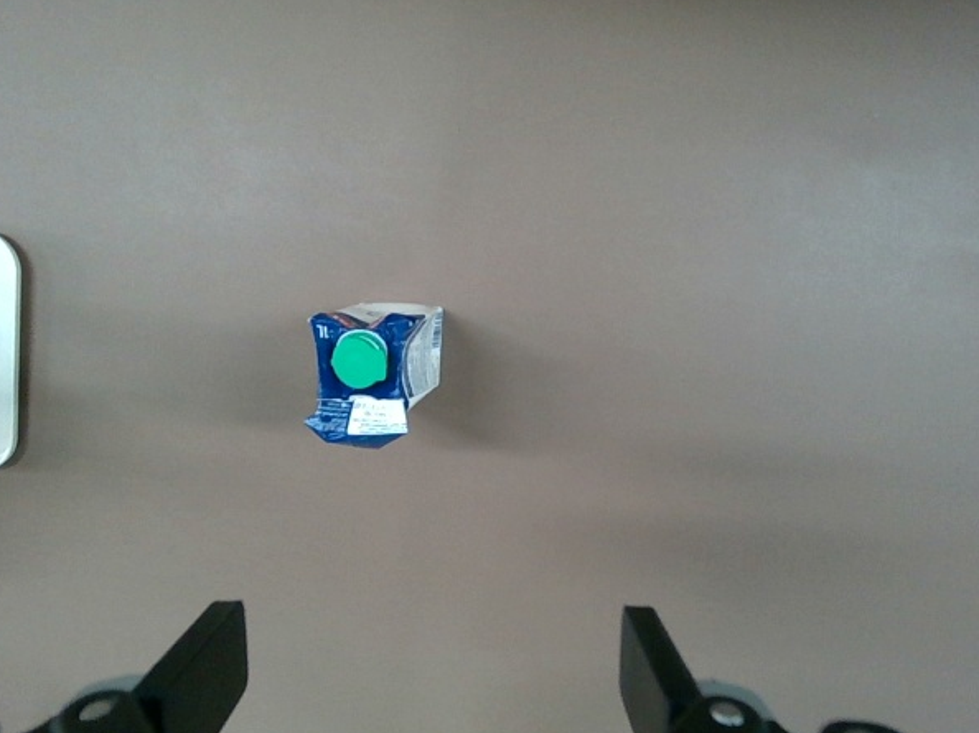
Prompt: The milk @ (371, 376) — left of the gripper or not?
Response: yes

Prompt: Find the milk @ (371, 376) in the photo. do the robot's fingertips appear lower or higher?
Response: lower

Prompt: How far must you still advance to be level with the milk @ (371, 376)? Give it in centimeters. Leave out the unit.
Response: 20.8

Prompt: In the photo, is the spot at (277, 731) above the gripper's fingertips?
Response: no

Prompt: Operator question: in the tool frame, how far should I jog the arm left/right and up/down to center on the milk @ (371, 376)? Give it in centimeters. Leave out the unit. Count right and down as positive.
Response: (-5.0, -4.4)

